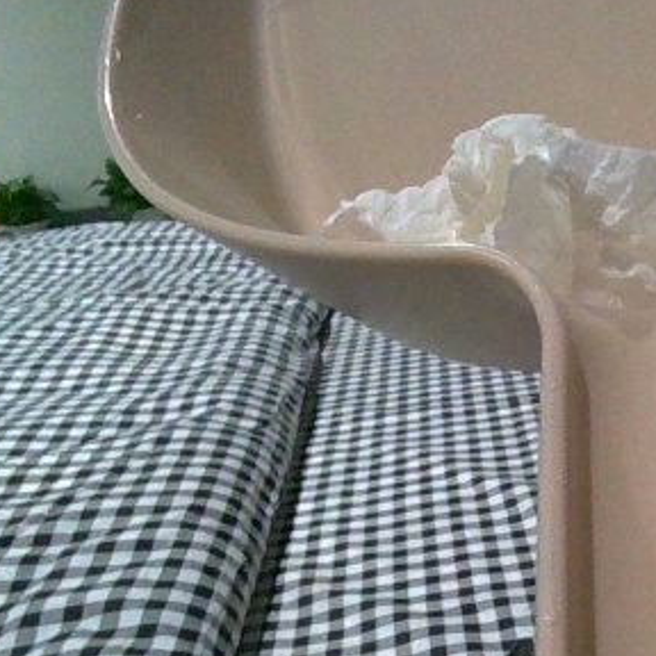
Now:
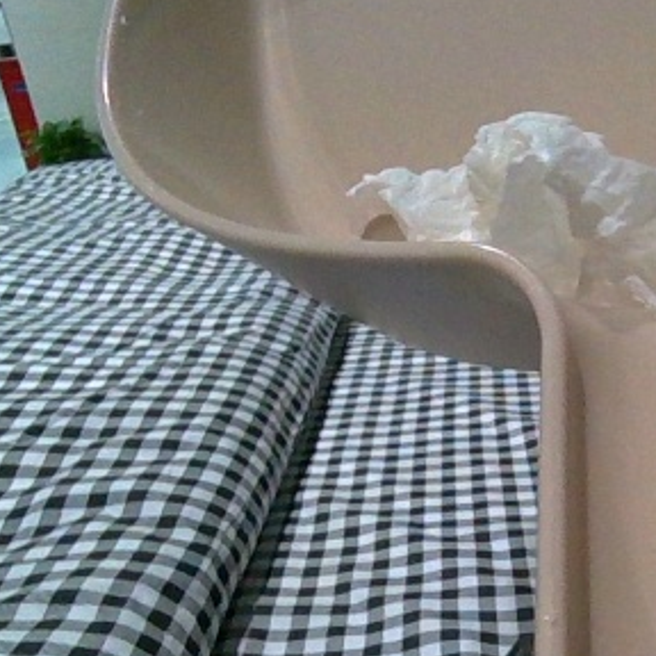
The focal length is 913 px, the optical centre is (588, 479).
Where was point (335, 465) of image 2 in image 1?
[315, 541]
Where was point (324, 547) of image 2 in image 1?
[309, 633]
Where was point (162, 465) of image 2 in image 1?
[138, 569]
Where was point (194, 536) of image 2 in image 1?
[176, 644]
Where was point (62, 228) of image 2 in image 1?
[19, 311]
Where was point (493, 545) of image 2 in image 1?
[480, 617]
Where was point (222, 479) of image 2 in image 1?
[199, 577]
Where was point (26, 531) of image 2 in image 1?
[2, 655]
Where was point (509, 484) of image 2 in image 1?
[491, 547]
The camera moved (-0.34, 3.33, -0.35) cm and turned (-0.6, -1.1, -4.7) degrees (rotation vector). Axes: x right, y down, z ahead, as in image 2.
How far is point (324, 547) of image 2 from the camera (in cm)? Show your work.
Match in image 1: (309, 633)
Lens distortion: small
Corrected for the turn = (309, 633) rotated by (0.6, 1.1, 4.7) degrees = (317, 600)
Shift in y = 600 - 547 = 53 px
Pixels from centre = 600 - 479 = 121 px
Depth = (focal length * move down - pixels from centre * move ahead) / shift = (913 * 3.33 - 121 * (-0.35)) / 53 = (3040.29 - (-42.35)) / 53 = 3082.64 / 53 = 58.2 cm
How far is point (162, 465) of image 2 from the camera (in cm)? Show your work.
Match in image 1: (138, 569)
Lens distortion: small
Corrected for the turn = (138, 569) rotated by (0.6, 1.1, 4.7) degrees = (155, 523)
Shift in y = 523 - 465 = 58 px
Pixels from centre = 523 - 479 = 44 px
Depth = (focal length * move down - pixels from centre * move ahead) / shift = (913 * 3.33 - 44 * (-0.35)) / 58 = (3040.29 - (-15.4)) / 58 = 3055.69 / 58 = 52.7 cm
